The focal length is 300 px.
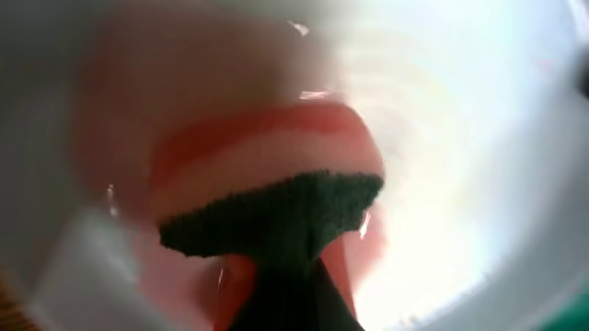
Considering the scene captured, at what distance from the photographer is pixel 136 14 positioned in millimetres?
68

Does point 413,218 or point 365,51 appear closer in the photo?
point 365,51

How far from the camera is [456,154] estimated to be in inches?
3.88

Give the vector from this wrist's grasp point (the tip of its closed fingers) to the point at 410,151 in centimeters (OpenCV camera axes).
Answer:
(3.8, -3.9, 0.0)

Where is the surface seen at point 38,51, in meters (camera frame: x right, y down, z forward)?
(-0.059, -0.026, 0.068)

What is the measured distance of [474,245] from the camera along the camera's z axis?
12.0 centimetres

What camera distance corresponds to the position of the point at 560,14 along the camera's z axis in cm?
8.5

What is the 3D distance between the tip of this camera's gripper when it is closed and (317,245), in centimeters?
2.5

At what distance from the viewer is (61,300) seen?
0.103m

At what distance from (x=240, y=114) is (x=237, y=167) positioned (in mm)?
15

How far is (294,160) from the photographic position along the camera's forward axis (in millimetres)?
78

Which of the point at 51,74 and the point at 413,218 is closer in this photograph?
the point at 51,74

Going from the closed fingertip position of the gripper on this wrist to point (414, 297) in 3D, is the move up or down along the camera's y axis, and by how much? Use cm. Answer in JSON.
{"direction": "down", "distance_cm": 2.4}

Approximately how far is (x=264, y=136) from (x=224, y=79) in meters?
0.018

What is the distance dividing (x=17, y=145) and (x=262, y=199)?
0.212 ft

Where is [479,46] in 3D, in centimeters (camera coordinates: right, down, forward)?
(5.2, -3.4, 8.4)

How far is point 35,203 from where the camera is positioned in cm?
8.4

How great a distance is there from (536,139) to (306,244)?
89 millimetres

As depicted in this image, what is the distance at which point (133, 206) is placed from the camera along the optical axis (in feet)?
0.297

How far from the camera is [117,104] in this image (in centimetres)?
7.6

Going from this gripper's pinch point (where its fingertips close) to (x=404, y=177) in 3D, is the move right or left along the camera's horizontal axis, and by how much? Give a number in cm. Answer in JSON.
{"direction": "right", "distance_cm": 3.7}

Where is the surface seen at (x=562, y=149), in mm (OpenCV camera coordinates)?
(96, -6, 106)

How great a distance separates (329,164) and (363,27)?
37mm

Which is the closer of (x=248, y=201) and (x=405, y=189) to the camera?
(x=248, y=201)

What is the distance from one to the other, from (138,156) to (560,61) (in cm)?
12.9
